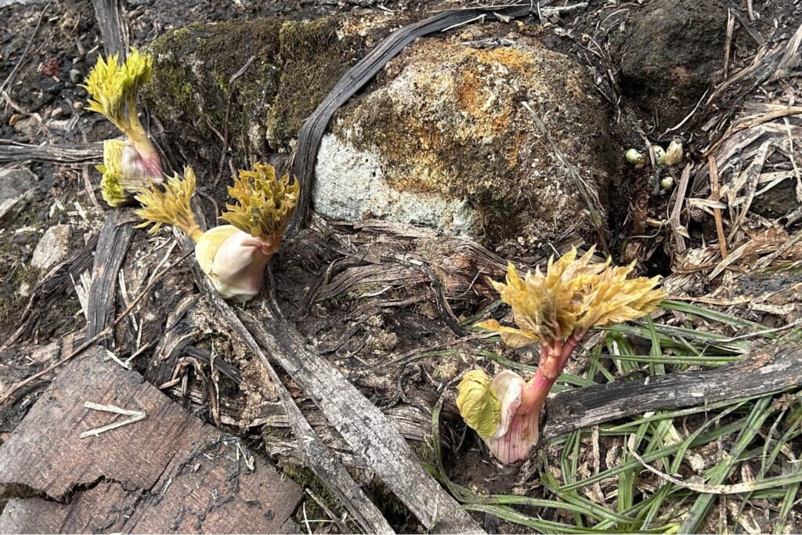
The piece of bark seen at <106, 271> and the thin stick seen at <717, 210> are 15.3 inches apart.
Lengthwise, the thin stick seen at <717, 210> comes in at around 2.5 inches.
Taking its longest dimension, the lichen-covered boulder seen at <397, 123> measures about 11.7 inches.
